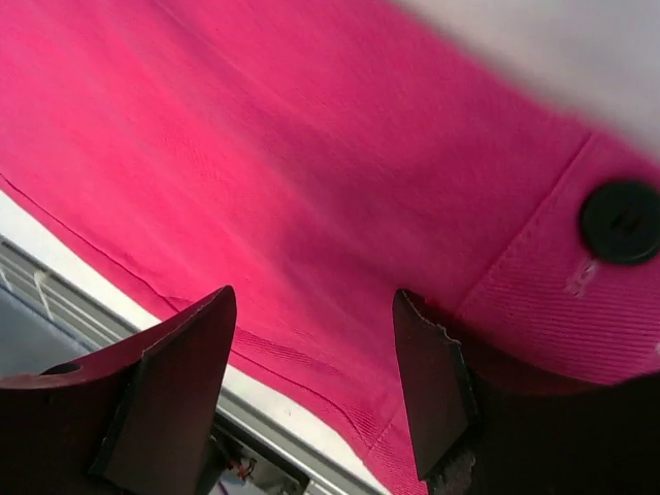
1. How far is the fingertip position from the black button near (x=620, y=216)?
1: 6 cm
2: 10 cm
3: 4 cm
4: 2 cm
2
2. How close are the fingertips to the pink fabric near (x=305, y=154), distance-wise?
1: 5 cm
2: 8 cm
1
